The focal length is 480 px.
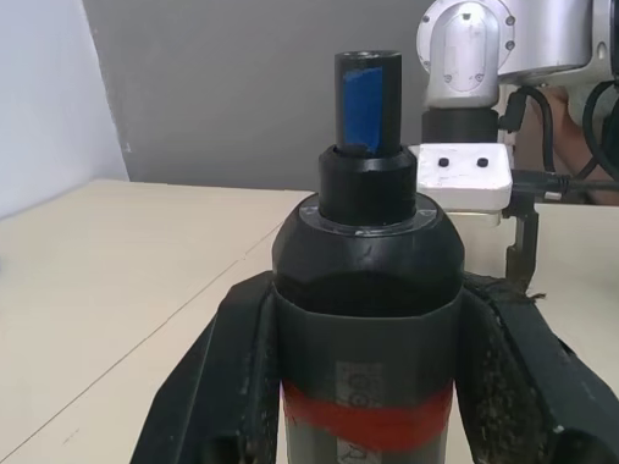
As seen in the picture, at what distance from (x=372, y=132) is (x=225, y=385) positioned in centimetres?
4.1

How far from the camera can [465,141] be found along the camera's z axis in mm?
279

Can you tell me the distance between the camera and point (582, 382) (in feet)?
0.195

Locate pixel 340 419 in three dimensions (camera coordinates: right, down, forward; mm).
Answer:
(5, 31, 78)

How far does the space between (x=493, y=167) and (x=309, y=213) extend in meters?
0.193

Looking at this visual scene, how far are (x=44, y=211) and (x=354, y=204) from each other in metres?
0.725

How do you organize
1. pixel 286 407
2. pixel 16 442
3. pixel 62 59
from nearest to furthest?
pixel 286 407, pixel 16 442, pixel 62 59

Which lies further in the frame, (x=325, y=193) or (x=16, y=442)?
(x=16, y=442)

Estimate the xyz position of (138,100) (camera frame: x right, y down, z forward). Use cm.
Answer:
(-27.6, -21.3, 79.0)

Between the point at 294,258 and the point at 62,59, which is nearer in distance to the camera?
the point at 294,258

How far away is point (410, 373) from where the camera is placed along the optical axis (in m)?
0.074

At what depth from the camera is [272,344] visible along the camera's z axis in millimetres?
76

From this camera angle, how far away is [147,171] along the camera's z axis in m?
0.837

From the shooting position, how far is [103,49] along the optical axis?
0.777m

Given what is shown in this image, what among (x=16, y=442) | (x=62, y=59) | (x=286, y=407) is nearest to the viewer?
(x=286, y=407)

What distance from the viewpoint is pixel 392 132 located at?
73mm

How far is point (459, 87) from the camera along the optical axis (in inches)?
10.84

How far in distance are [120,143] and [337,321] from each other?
33.37 inches

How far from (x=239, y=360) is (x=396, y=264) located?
26mm

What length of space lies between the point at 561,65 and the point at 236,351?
10.45 inches

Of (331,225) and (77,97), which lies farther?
(77,97)

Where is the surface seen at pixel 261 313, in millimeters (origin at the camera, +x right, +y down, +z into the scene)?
(-8, 13, 77)

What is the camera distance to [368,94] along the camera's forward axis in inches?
2.76
